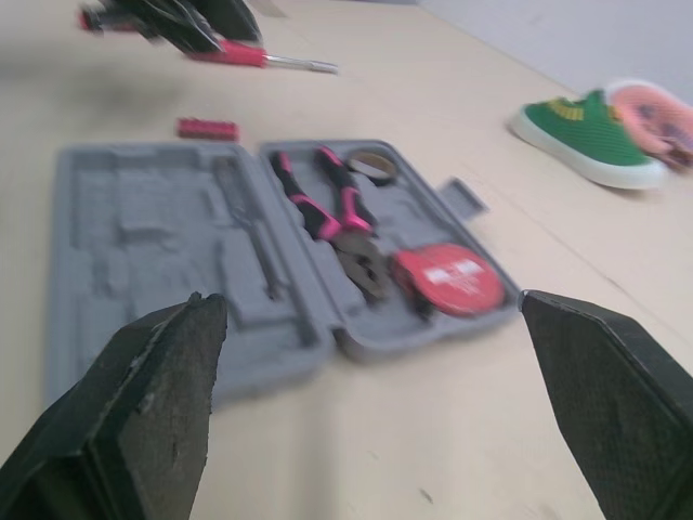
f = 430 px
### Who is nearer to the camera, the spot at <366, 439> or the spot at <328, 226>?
The spot at <366, 439>

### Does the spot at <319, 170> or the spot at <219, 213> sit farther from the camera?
The spot at <319, 170>

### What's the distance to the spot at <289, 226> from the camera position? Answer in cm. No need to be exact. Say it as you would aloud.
Twenty-six centimetres

